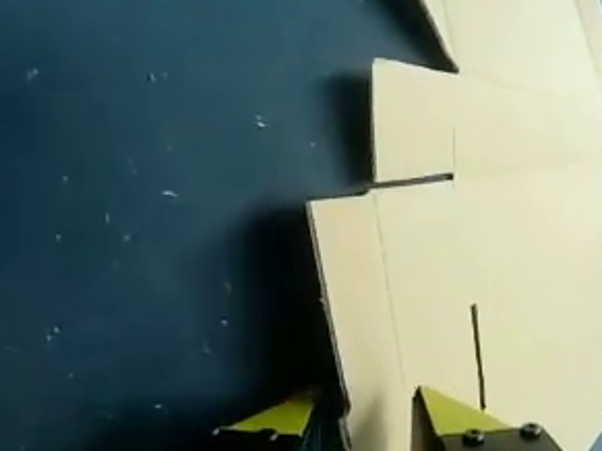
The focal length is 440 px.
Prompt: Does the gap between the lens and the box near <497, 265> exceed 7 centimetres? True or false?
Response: true

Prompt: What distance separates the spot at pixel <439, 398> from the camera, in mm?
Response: 98 millimetres

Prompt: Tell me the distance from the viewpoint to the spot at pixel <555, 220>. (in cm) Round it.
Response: 19 centimetres

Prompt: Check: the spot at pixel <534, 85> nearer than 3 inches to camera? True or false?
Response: false

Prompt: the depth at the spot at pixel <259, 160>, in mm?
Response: 110 millimetres

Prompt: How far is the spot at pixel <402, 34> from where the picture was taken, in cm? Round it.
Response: 14 centimetres

